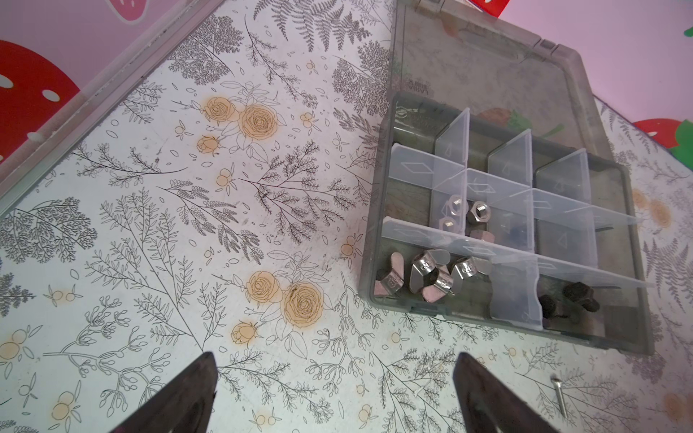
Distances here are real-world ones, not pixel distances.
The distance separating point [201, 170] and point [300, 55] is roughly 170 mm.
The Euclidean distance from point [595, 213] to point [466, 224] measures 123 mm.
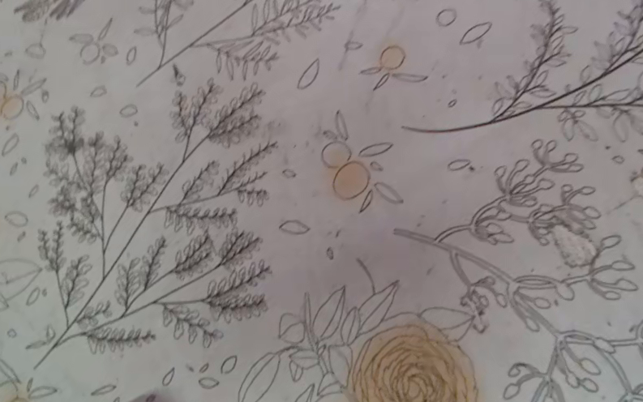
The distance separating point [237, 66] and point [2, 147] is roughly 98 mm.
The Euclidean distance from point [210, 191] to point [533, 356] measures 118 mm.
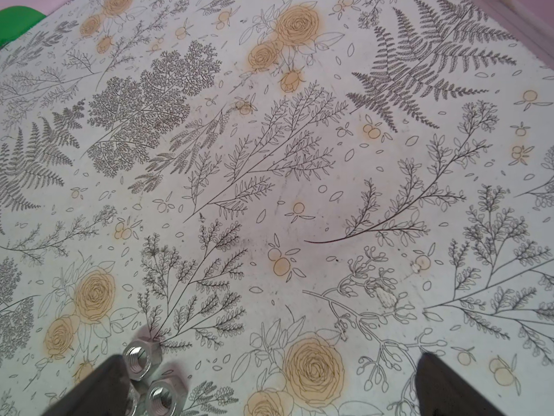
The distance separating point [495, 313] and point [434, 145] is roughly 109 mm.
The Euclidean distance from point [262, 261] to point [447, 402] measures 152 mm.
